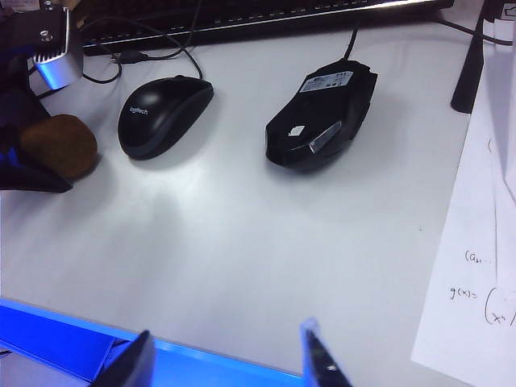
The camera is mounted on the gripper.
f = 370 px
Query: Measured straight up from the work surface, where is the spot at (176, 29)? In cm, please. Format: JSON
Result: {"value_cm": 2.2}
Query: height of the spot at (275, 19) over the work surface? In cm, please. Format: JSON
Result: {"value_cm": 2.5}
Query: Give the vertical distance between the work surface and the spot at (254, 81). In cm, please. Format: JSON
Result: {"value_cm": 0.0}
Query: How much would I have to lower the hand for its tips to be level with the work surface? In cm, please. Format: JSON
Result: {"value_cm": 12.6}
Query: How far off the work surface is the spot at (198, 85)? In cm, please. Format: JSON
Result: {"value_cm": 2.3}
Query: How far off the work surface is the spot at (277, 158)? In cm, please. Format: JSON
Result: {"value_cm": 2.9}
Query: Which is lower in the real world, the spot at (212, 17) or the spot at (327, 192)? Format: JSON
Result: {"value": "spot at (327, 192)"}
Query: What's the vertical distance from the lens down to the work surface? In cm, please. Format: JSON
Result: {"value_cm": 22.2}
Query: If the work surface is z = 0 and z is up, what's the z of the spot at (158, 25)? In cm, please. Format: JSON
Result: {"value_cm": 2.7}
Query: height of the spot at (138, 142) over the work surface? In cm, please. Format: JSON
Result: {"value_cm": 2.0}
